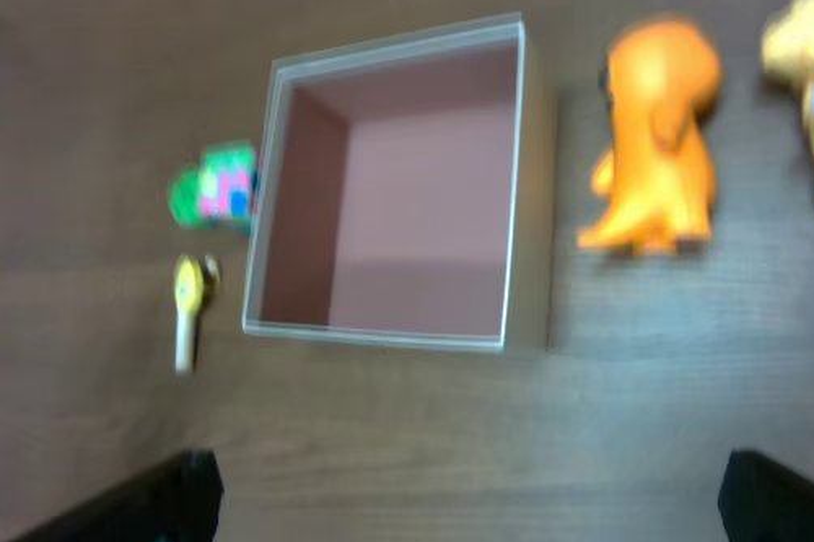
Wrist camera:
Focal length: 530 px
State the gripper-frame displacement from the fingertips to the orange toy located at (653,173). (in centimetres) Roughly is fine. Answer in JSON. Use signs: + is right and down and forward.
=> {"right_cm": 11, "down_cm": -1, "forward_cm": 22}
Relative to where the hand is now, is the box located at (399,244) left or right? Answer in JSON.
=> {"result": "left"}
how far is the box in front of gripper along the direction its pointing
(in centimetres) Roughly is fine. Answer in JSON.
=> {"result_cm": 33}
